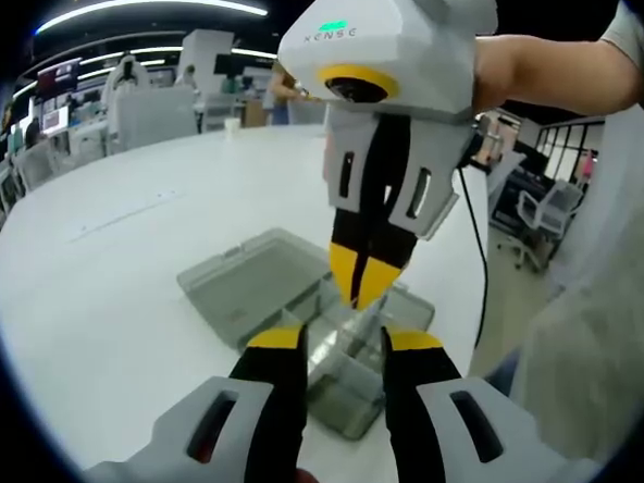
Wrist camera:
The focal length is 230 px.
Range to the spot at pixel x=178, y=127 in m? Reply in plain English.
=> The camera sees the spot at pixel x=178, y=127 at a depth of 0.970 m.
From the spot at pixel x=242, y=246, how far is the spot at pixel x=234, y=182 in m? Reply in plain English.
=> The 3D distance between the spot at pixel x=242, y=246 and the spot at pixel x=234, y=182 comes to 0.277 m.
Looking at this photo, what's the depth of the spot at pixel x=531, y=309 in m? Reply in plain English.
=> Relative to the camera, the spot at pixel x=531, y=309 sits at a depth of 1.254 m.
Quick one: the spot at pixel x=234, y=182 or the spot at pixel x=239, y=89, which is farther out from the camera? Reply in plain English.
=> Out of the spot at pixel x=239, y=89 and the spot at pixel x=234, y=182, the one further from the camera is the spot at pixel x=239, y=89.
